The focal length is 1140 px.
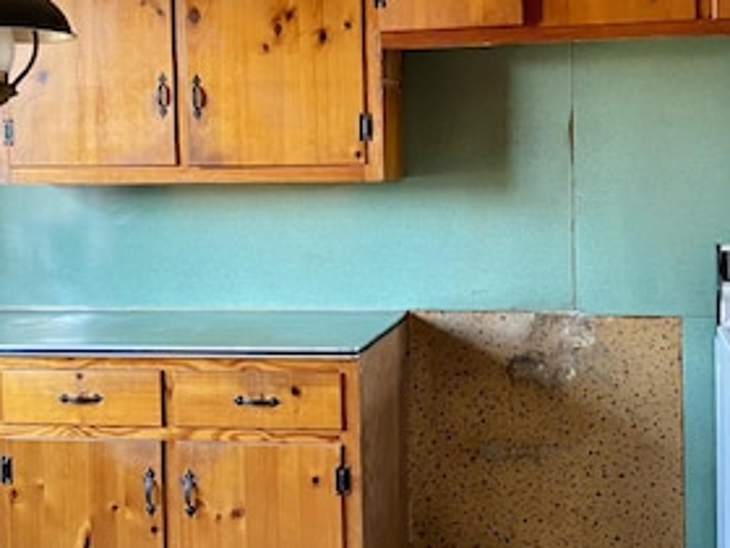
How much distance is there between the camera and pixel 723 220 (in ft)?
10.1

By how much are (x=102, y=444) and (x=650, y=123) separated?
65.8 inches

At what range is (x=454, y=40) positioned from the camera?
291cm

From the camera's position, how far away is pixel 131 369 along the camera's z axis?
2820 mm

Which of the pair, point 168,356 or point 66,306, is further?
point 66,306

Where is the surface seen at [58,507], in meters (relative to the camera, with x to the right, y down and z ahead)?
(-0.78, 0.59, 2.90)

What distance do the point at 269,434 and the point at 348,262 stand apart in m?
0.68

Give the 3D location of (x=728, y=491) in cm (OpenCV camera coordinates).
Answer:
(86, 51, 273)

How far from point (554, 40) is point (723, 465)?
1161 millimetres

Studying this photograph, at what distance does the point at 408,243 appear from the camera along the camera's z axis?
3242 millimetres

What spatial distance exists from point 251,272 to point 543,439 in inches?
37.8

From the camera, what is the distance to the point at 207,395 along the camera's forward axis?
2.80 meters

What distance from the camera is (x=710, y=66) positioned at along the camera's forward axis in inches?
120

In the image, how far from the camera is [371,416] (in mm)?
2835

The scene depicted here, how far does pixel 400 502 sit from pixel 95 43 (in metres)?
1.52

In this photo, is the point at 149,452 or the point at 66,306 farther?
the point at 66,306

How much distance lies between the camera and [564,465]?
3201 mm

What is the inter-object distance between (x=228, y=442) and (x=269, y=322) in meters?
0.44

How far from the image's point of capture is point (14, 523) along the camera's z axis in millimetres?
2929

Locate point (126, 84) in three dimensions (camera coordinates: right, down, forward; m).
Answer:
(-0.65, -0.52, 3.08)
